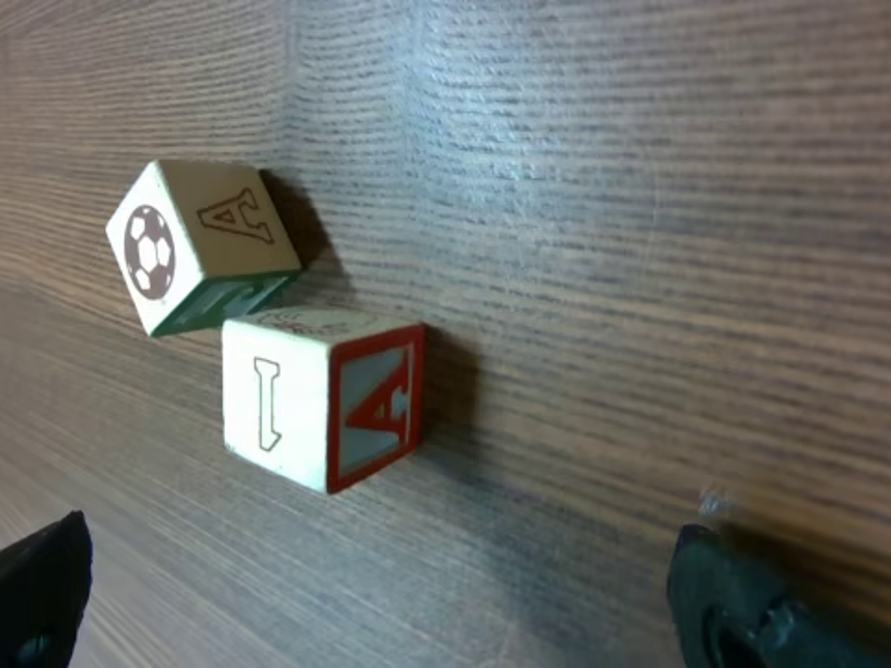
When the wrist drifts right in the image from above the cube at x=322, y=364, is it going away from or toward the circle at x=149, y=249? -> away from
If the circle at x=149, y=249 is tapped gently on its right side as the camera sees it, so it shifts a bit, are the cube at x=322, y=364 and the circle at x=149, y=249 closer together or further apart afterwards? -> further apart
